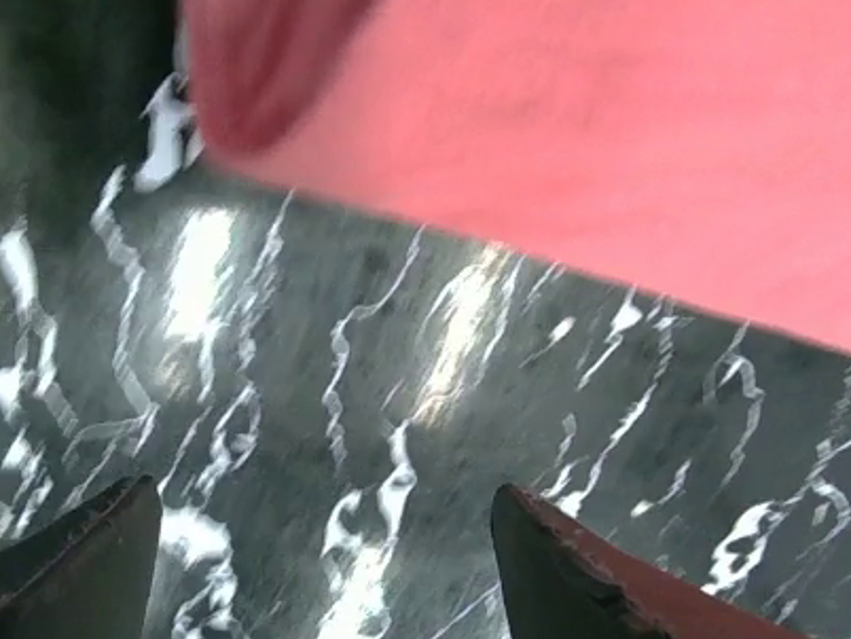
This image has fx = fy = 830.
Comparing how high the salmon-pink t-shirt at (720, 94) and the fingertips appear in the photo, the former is higher.
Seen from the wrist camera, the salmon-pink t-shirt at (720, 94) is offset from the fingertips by 3.5 in to the right.
